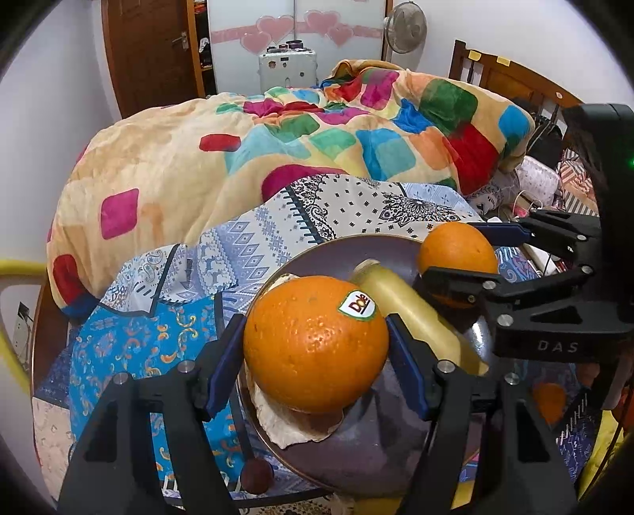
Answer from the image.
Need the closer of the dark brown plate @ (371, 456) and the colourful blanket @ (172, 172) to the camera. dark brown plate
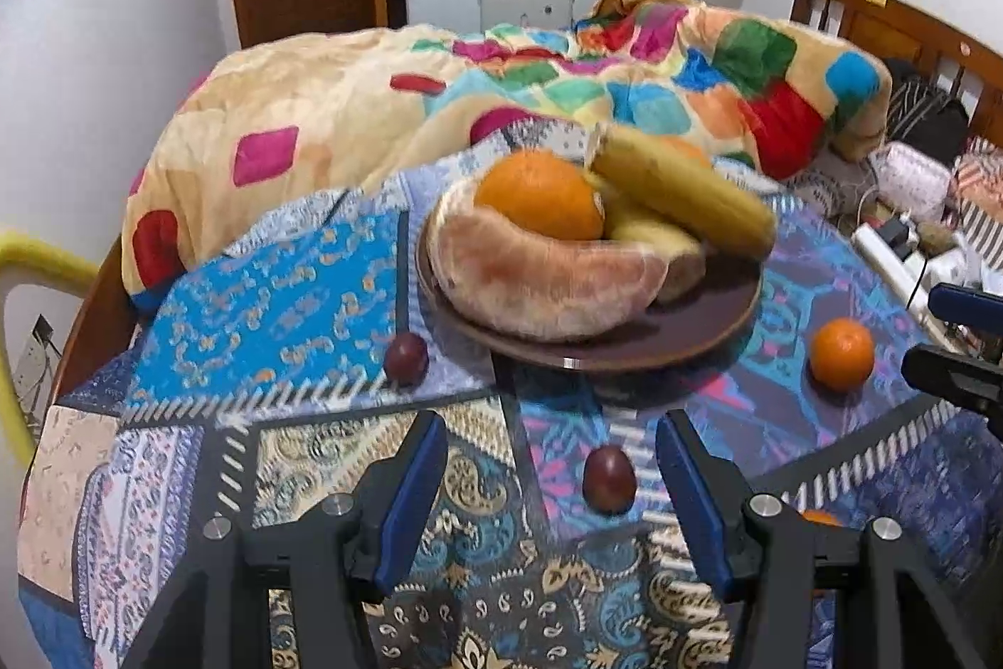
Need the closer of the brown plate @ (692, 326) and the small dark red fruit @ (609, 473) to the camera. small dark red fruit
